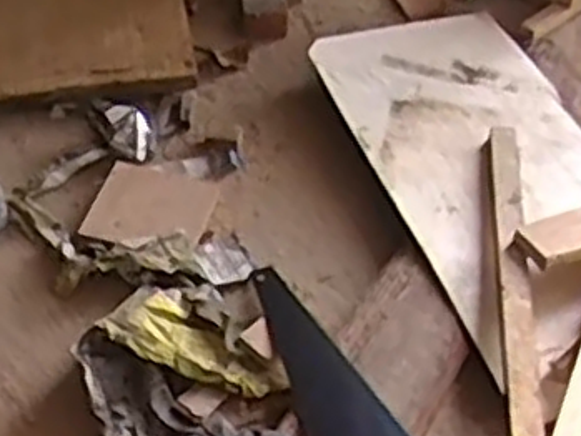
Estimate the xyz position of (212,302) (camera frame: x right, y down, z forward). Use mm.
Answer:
(-78, 84, 1007)

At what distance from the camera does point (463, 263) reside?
1.033m

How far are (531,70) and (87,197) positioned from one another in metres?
0.560

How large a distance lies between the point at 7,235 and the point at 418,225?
1.446 ft

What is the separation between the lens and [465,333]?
3.241 ft

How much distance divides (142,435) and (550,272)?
1.381 feet

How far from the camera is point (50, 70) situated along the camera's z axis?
1210mm

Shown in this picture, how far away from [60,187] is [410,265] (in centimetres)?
39.6

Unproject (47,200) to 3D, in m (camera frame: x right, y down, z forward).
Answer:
(-0.267, -0.019, 1.105)

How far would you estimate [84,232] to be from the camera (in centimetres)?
106.6

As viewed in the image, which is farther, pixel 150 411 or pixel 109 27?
pixel 109 27

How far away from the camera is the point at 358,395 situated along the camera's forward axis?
0.913 metres

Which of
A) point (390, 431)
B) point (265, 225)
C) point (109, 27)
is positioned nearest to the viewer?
point (390, 431)

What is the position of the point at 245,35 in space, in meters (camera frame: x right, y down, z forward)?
(-0.059, -0.236, 1.332)

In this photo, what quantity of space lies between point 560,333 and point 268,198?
34.8 cm

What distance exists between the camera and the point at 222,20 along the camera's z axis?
1.325 m

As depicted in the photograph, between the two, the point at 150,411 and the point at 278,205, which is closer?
the point at 150,411

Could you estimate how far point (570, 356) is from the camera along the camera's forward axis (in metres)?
0.956

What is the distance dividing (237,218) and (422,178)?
0.207 m

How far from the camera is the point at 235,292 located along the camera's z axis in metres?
1.037

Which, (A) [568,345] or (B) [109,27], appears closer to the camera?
(A) [568,345]

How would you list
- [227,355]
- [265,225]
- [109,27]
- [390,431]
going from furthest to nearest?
1. [109,27]
2. [265,225]
3. [227,355]
4. [390,431]

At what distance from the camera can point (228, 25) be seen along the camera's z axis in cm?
132.5
